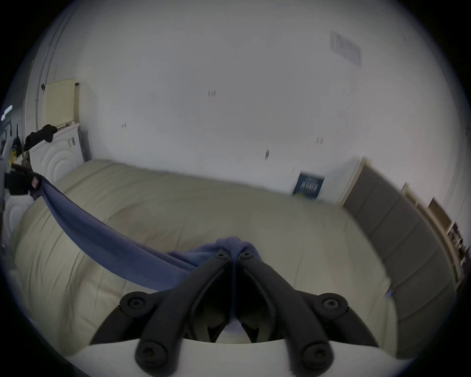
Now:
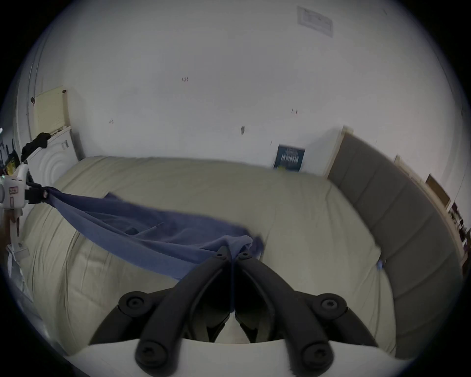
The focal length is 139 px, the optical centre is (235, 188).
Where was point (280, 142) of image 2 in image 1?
[302, 170]
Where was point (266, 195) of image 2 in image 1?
[291, 228]
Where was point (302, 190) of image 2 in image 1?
[323, 222]
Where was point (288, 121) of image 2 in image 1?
[312, 149]
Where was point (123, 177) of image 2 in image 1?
[134, 192]
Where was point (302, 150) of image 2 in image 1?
[322, 179]
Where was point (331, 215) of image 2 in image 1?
[350, 248]
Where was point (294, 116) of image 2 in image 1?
[318, 145]
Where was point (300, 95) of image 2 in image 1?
[326, 124]
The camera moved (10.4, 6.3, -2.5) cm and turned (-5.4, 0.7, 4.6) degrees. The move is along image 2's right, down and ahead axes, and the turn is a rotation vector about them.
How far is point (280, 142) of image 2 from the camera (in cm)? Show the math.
In image 1: (302, 170)
Lens distortion: too large to triangulate
Estimated depth ~ 77.5 cm
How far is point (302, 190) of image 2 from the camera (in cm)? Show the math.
In image 1: (323, 222)
Lens distortion: too large to triangulate
Estimated depth ~ 61.2 cm
